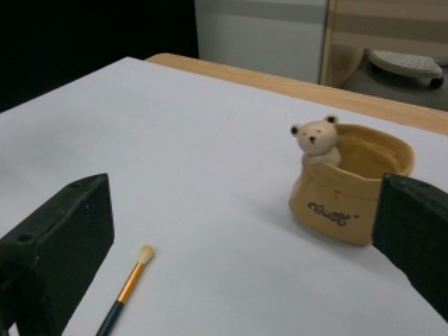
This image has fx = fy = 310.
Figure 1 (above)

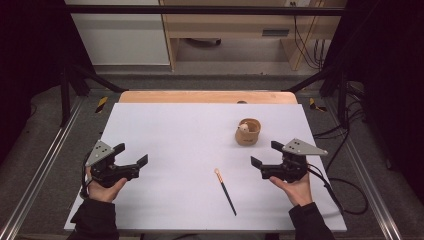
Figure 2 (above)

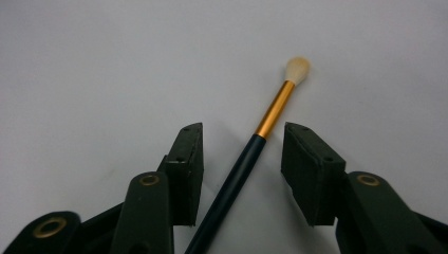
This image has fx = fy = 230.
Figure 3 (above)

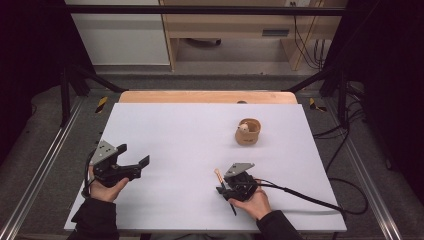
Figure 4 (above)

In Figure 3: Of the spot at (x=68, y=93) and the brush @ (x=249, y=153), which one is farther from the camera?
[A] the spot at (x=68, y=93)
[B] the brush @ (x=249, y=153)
A

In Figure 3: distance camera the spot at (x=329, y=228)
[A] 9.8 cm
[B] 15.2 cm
A

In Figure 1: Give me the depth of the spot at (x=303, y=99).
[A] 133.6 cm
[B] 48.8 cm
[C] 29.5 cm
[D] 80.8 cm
B

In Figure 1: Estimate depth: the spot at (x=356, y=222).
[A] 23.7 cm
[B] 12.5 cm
A

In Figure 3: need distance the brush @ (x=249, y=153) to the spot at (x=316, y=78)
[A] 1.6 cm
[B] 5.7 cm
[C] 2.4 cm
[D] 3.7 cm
B

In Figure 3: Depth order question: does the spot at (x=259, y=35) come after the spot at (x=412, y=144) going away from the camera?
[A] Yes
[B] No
A

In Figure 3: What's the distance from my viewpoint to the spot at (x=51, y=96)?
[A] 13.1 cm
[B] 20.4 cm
A

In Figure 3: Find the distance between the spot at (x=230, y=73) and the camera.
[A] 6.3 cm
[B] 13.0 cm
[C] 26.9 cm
B

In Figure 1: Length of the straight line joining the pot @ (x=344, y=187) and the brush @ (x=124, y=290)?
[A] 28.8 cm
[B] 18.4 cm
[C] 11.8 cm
B

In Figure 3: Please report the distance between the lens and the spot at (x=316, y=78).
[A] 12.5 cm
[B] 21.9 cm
A

